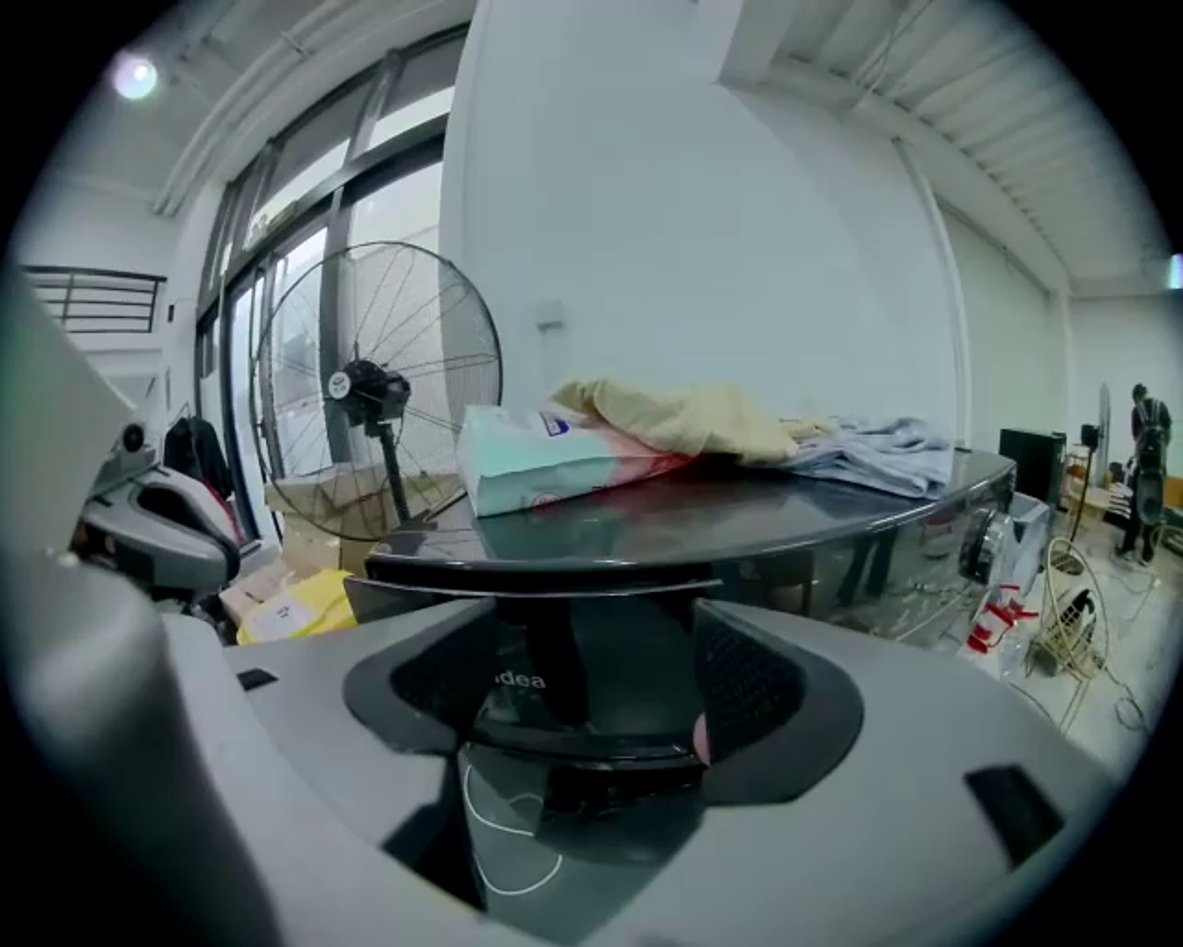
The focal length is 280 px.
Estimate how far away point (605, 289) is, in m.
0.79
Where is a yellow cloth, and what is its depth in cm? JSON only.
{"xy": [675, 417], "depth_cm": 20.9}
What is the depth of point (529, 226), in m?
0.76
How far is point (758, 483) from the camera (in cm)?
19.7
